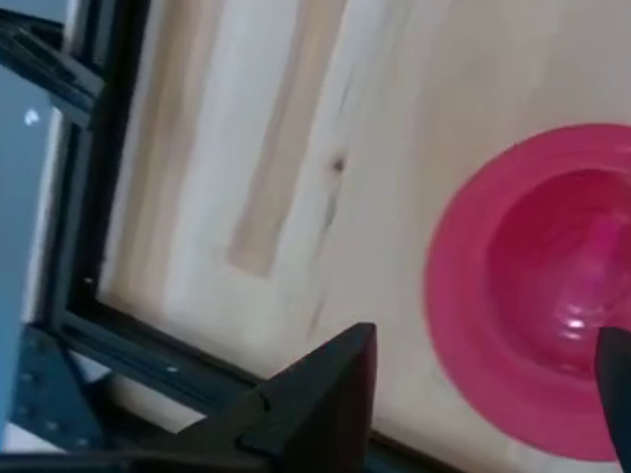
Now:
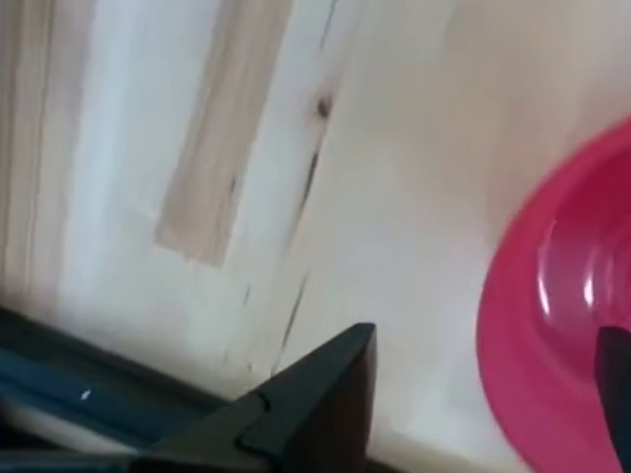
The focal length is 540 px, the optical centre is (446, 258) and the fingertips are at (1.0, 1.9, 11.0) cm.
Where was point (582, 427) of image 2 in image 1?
[541, 402]
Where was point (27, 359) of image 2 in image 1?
[137, 346]
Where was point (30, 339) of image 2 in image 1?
[139, 334]
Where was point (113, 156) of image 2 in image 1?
[203, 204]
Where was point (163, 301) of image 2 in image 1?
[230, 305]
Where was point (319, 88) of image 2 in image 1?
[337, 151]
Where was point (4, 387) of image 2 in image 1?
[120, 367]
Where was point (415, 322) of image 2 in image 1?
[403, 322]
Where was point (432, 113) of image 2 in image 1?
[411, 166]
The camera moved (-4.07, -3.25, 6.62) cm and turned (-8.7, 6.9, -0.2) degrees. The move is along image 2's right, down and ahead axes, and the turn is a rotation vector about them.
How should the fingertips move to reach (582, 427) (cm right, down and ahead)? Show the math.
In image 1: (541, 402)
Lens distortion: small
Corrected for the turn = (541, 402) rotated by (8.7, -6.9, 0.2) degrees = (473, 316)
Parallax in y = 316 - 427 = -111 px
Pixels from centre = 316 - 258 = 58 px
Depth = (focal length * move down - pixels from centre * move ahead) / parallax = (540 * (-3.25) - 58 * 6.62) / (-111) = (-1755 - 383.96) / (-111) = -2138.96 / (-111) = 19.3 cm
Right of the camera = (x - centre x) * depth / focal length = (582 - 446) * 19.3 / 540 = 4.9 cm
Down from the camera = (y - centre y) * depth / focal length = (427 - 258) * 19.3 / 540 = 6.0 cm
From the fingertips = (right, down, depth) - fingertips = (4.9, 6.0, 19.3) - (1.0, 1.9, 11.0) = (3.9, 4.1, 8.3) cm
Between the fingers? no
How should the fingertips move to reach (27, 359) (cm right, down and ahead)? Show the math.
In image 1: (137, 346)
Lens distortion: small
Corrected for the turn = (137, 346) rotated by (8.7, -6.9, 0.2) degrees = (49, 266)
Parallax in y = 266 - 359 = -93 px
Pixels from centre = 266 - 258 = 8 px
Depth = (focal length * move down - pixels from centre * move ahead) / parallax = (540 * (-3.25) - 8 * 6.62) / (-93) = (-1755 - 52.96) / (-93) = -1807.96 / (-93) = 19.4 cm
Right of the camera ≈ -15.3 cm
Down from the camera ≈ 3.7 cm
From the fingertips = (right, down, depth) - fingertips = (-15.3, 3.7, 19.4) - (1.0, 1.9, 11.0) = (-16.3, 1.8, 8.4) cm
Between the fingers? no
